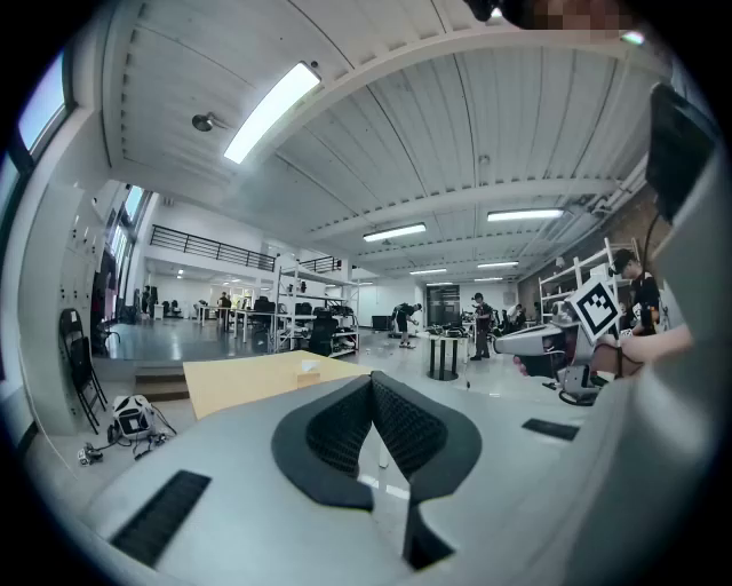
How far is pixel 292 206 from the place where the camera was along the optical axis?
102.11 inches

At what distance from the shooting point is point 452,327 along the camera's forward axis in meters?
2.523

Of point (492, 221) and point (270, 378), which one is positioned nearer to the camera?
point (270, 378)

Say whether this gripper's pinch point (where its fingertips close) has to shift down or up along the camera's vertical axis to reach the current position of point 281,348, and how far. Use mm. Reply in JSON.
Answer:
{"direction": "down", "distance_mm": 1070}

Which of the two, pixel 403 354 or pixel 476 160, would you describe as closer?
pixel 476 160

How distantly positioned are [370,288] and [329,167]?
4.538m

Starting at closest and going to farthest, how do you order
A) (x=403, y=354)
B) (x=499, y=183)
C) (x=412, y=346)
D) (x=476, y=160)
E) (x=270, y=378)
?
(x=270, y=378)
(x=476, y=160)
(x=499, y=183)
(x=403, y=354)
(x=412, y=346)

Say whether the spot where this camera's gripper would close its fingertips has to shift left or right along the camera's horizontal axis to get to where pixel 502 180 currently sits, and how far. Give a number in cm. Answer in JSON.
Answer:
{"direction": "right", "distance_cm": 178.3}

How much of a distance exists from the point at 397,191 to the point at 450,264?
3.909m

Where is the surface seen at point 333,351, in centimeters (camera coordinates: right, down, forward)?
(-73.2, 138.1, 369.4)

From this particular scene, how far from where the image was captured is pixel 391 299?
230.13 inches

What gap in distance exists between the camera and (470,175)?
5.766ft

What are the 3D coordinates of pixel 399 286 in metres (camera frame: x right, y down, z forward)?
(1.125, -0.113, 5.749)

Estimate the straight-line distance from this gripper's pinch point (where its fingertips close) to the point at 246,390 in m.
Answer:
0.891

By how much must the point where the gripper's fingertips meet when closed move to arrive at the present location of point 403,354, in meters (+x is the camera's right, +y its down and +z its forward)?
(0.947, 1.613, 4.167)

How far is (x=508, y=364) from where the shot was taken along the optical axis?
276.6 centimetres

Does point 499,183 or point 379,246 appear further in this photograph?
point 379,246

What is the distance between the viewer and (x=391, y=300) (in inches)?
230.19

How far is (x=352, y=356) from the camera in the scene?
13.053 feet

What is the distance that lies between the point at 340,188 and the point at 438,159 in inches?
52.42

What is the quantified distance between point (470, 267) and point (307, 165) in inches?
211.95

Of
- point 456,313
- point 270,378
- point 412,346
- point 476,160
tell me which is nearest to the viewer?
point 270,378

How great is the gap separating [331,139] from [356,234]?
2317mm

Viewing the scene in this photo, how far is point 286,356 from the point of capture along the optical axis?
130.0 centimetres

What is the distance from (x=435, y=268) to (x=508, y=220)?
284.1 cm

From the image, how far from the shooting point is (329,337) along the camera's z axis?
2724 millimetres

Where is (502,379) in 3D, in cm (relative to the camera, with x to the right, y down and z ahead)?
(218.9, 143.8, 217.3)
